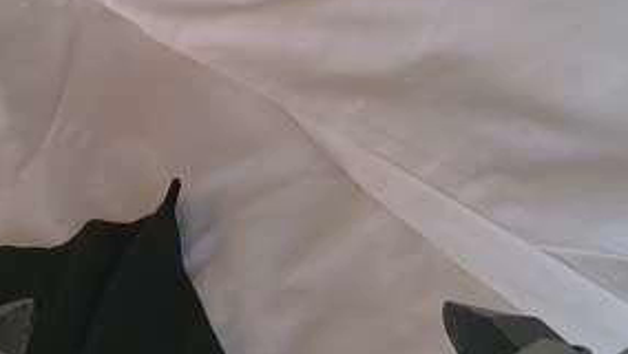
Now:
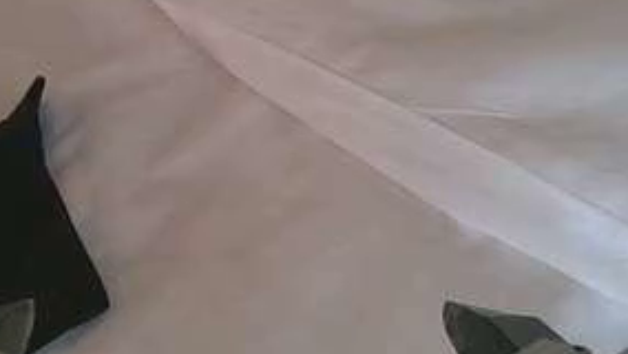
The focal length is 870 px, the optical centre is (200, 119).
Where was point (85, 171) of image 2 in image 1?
[221, 276]
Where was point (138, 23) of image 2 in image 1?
[263, 121]
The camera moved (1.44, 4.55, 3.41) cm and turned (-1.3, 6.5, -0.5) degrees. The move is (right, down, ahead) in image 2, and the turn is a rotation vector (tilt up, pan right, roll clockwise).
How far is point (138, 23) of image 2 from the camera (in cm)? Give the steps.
Same point in image 1: (263, 121)
Lens distortion: small
Corrected for the turn = (263, 121) rotated by (1.3, -6.5, 0.5) degrees = (164, 101)
Shift in y = 101 − 23 = 78 px
Pixels from centre = 101 − 119 = -18 px
Depth = (focal length × move down − pixels from centre × move ahead) ÷ shift = (870 × 4.55 − (-18) × 3.41) ÷ 78 = (3958.5 − (-61.38)) ÷ 78 = 4019.88 ÷ 78 = 51.5 cm
